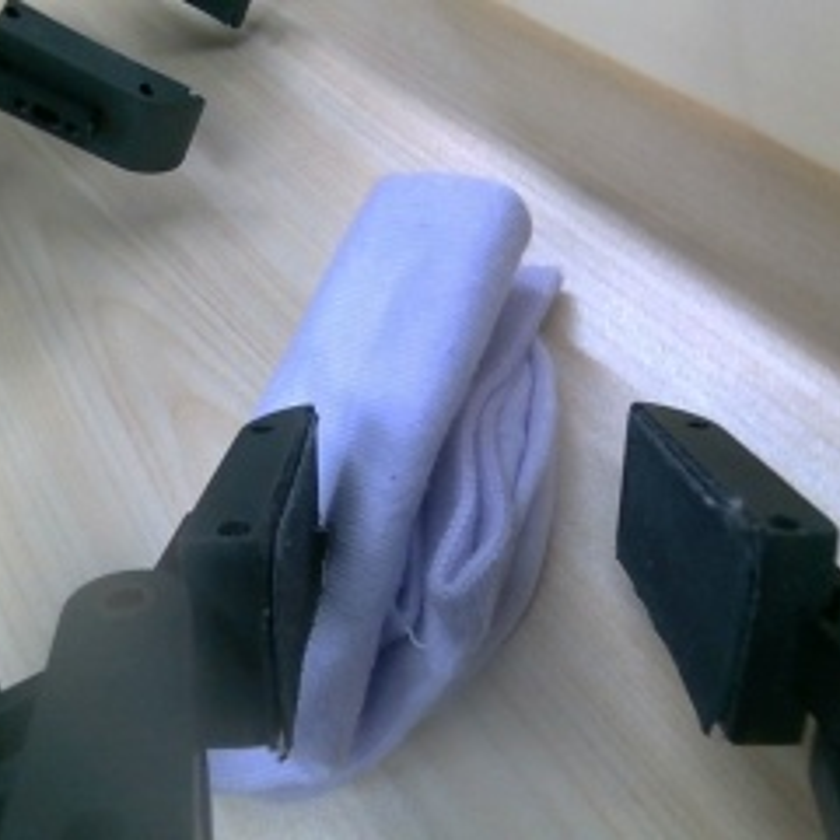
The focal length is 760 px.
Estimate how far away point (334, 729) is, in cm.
9.4
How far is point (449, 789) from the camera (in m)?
0.121
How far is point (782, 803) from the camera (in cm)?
10.2
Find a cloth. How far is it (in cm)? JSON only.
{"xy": [418, 358], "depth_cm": 10.6}
